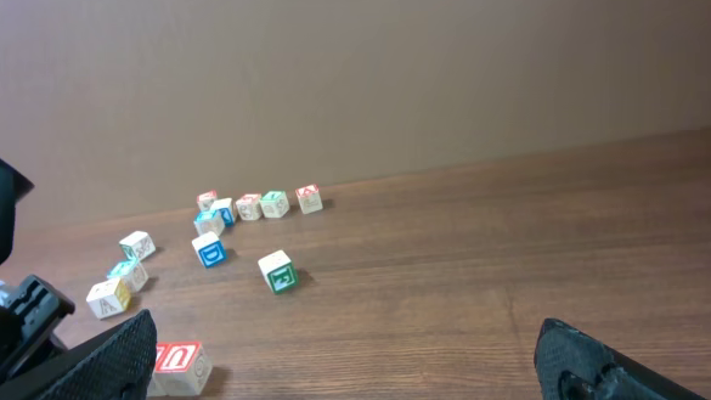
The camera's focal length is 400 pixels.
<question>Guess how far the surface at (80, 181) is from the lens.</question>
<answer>68.4 cm</answer>
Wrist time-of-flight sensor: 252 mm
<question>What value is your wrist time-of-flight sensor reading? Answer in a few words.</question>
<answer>252 mm</answer>
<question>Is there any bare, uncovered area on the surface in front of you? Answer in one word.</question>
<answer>Yes</answer>
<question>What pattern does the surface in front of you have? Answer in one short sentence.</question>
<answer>It has a brown wood-grain pattern with streaks running along it.</answer>
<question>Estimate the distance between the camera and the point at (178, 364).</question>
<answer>31.8 cm</answer>
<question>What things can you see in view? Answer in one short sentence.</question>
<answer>I can see a brown wood-look surface, a number of small letter blocks, a plain wall and dark gripper parts at the edges.</answer>
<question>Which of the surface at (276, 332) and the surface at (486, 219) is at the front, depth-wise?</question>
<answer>the surface at (276, 332)</answer>
